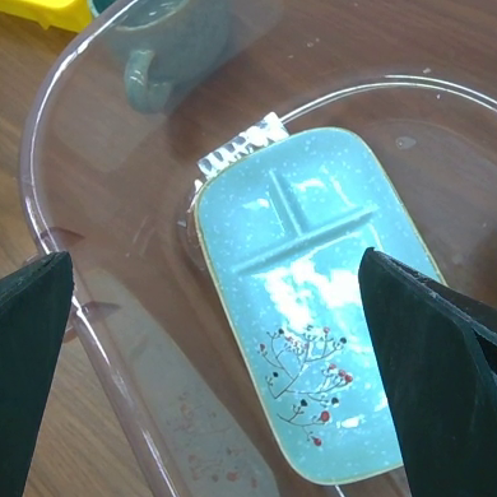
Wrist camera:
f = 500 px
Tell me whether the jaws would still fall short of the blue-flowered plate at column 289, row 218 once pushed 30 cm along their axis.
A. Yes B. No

B

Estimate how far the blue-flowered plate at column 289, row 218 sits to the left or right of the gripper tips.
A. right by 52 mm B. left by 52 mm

A

